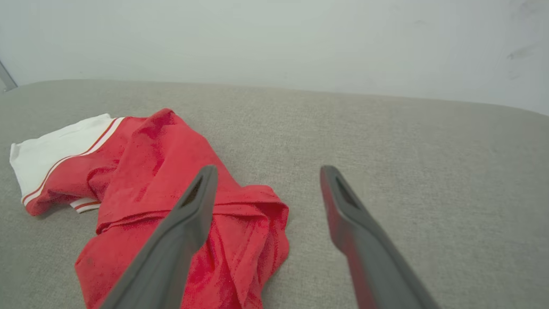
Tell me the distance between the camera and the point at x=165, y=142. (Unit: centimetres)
About 27.6 centimeters.
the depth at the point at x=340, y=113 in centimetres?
About 38.7 centimeters.
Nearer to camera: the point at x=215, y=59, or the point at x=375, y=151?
The point at x=375, y=151.
